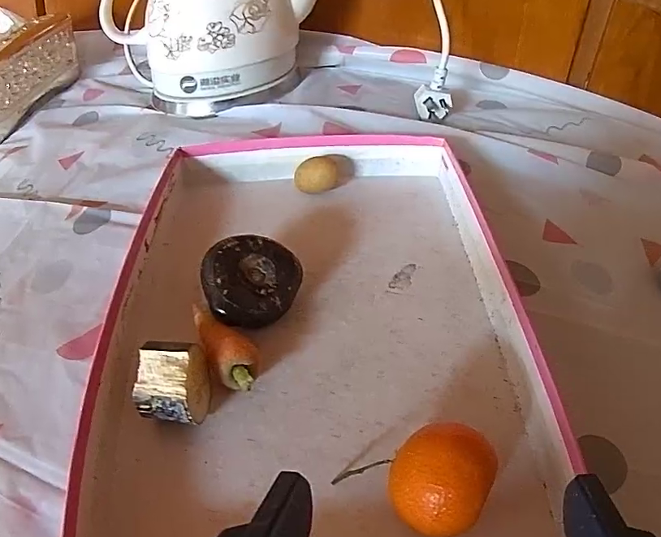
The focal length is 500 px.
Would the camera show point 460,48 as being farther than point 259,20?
Yes

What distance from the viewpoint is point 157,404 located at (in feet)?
0.611

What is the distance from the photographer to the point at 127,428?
7.92 inches

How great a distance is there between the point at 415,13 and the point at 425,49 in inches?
1.69

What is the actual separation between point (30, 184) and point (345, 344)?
1.081 ft

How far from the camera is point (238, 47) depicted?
0.410m

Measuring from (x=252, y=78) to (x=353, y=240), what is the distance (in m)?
0.234

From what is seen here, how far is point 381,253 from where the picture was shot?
28.3 cm

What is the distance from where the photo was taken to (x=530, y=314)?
252 millimetres

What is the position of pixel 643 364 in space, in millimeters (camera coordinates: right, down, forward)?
(169, 48, 229)

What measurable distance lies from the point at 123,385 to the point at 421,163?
23.7cm

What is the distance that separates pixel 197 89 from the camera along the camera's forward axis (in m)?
0.433

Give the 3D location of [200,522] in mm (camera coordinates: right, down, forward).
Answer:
(-54, 94, 170)

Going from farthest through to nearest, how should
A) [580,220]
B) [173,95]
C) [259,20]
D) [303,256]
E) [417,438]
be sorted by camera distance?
[173,95] > [259,20] > [580,220] > [303,256] > [417,438]

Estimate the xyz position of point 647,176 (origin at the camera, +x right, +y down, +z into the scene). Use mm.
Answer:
(260, -88, 357)

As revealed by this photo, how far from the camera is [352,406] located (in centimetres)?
20.9

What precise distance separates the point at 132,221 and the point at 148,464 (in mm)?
182

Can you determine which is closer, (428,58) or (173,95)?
(173,95)

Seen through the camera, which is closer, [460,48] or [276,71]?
[276,71]

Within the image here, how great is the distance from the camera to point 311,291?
0.261 metres

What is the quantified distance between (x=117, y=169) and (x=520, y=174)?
316 millimetres

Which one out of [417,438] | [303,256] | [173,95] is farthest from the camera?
[173,95]

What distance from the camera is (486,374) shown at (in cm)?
21.9
